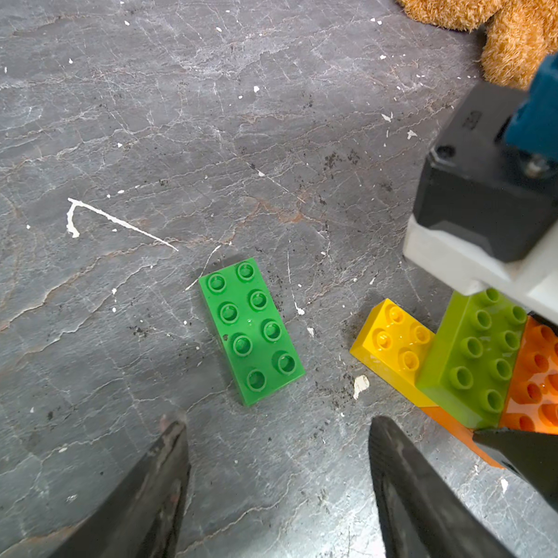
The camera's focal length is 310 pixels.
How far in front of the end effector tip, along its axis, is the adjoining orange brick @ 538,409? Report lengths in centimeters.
4.3cm
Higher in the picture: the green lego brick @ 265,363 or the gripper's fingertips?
the green lego brick @ 265,363
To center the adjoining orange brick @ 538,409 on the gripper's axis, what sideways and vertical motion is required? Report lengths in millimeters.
right by 124mm, down by 39mm
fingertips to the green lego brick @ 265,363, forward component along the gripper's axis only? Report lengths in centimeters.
5.2cm
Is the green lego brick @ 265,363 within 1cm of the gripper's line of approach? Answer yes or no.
no
